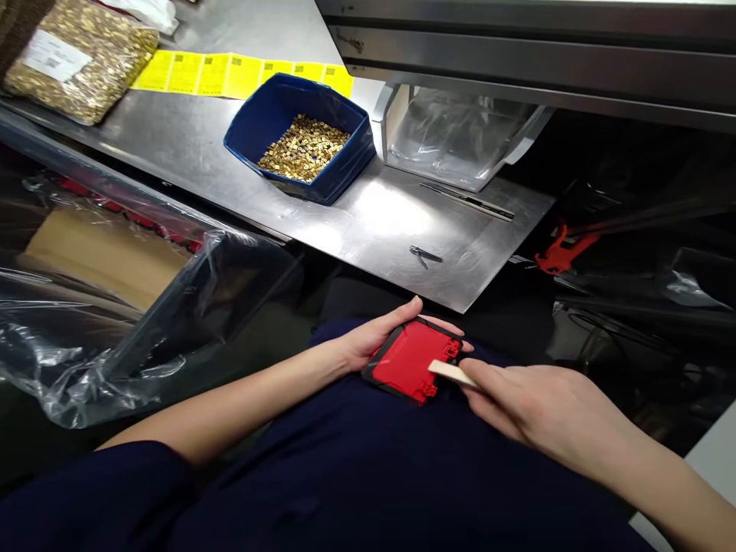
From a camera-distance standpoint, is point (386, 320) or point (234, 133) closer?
point (386, 320)

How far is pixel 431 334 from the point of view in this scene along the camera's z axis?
26.3cm

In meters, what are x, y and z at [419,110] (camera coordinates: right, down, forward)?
(0.078, -0.334, 0.365)

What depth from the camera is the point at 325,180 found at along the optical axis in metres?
0.33

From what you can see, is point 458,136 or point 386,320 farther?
point 458,136

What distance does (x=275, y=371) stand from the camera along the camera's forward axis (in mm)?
277

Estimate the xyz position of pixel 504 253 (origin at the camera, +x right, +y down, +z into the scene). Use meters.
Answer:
(0.219, -0.049, 0.372)

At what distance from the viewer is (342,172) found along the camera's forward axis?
352 millimetres

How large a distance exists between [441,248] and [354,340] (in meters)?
0.23

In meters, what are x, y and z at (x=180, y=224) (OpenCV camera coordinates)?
(-0.257, -0.095, 0.360)

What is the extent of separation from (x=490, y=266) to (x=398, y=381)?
0.27 metres

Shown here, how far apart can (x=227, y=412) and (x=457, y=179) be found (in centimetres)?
48.0

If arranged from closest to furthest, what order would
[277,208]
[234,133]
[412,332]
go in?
[412,332] → [234,133] → [277,208]

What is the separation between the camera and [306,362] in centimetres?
27.7

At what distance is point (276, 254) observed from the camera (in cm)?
47.6

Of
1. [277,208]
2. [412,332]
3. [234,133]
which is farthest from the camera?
[277,208]

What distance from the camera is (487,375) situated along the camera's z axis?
0.640 feet

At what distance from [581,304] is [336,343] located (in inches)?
42.08

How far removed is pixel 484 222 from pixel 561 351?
96.1 cm

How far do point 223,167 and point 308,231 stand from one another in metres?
0.20

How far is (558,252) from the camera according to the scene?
426 millimetres

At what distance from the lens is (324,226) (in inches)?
16.11
